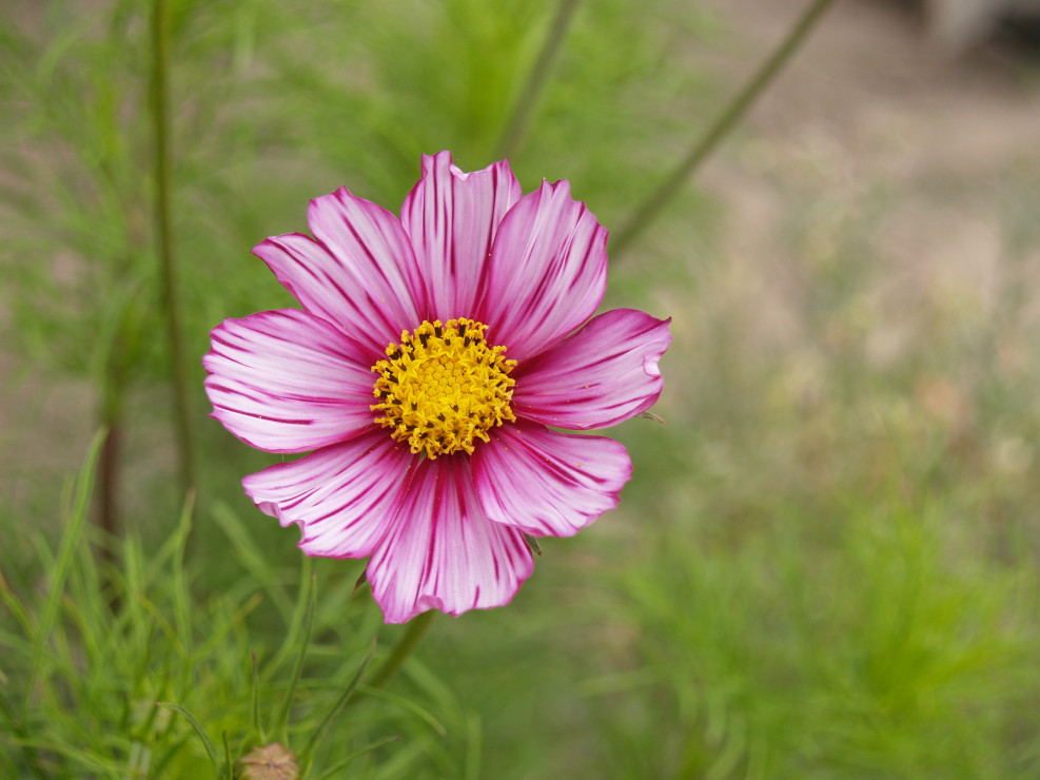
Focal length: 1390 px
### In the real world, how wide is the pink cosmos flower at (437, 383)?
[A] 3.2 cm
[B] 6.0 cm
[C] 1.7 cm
B

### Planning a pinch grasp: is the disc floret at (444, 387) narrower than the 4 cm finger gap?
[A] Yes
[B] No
A

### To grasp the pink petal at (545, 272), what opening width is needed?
1.6 cm

